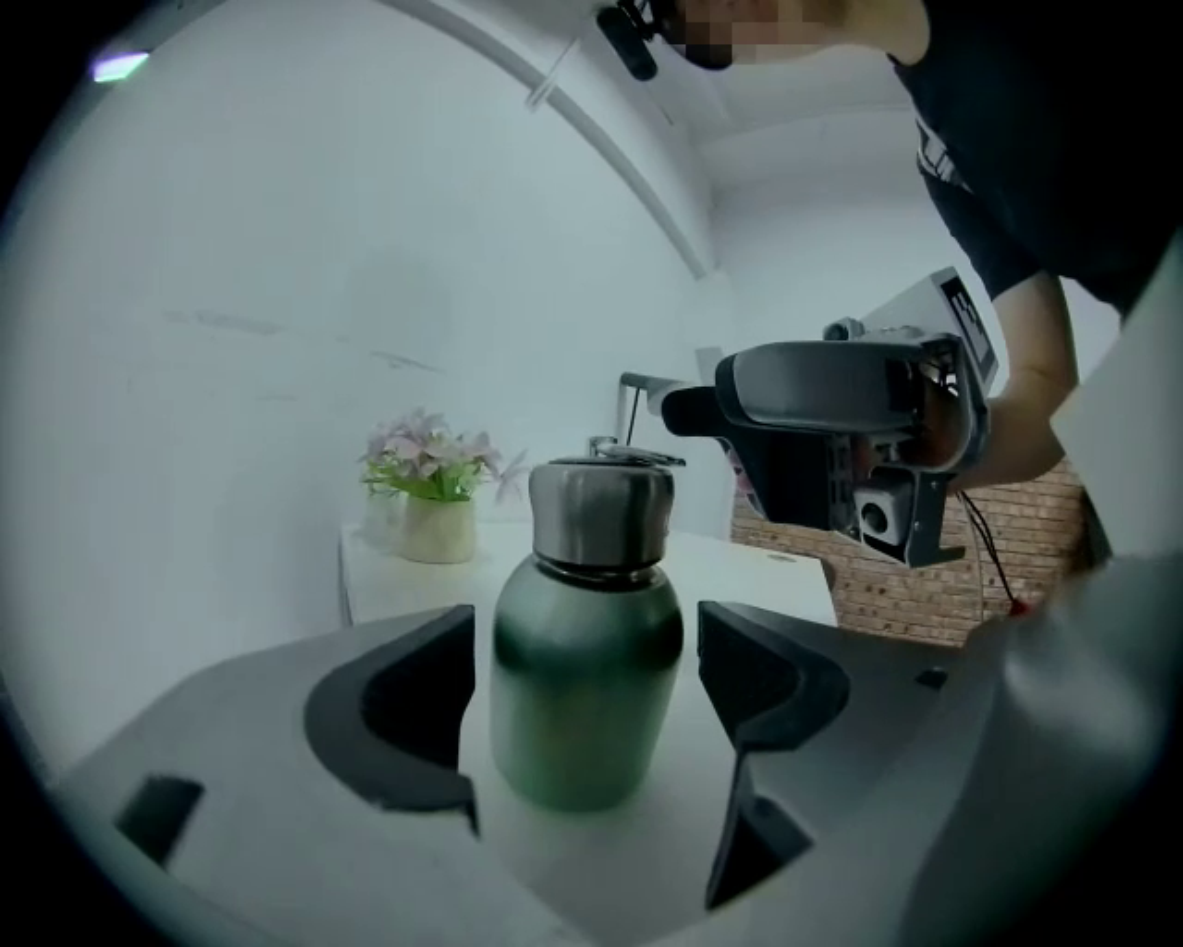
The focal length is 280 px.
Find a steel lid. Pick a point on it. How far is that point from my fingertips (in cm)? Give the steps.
Where the fingertips would meet: at (611, 599), depth ≈ 11.0 cm
Steel lid: at (599, 513), depth ≈ 7.6 cm
Forward = object depth - fingertip depth = 7.6 - 11.0 = -3.4 cm
Right of the fingertips ≈ -0.6 cm
Down from the fingertips ≈ -4.2 cm
Distance = √(forward² + right² + down²) = √((-3.4)² + (-0.6)² + (-4.2)²) = 5.4 cm
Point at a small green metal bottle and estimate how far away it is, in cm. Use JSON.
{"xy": [583, 676], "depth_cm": 6.6}
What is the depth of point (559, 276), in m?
0.667
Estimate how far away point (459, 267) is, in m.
0.465
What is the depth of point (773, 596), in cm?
33.1
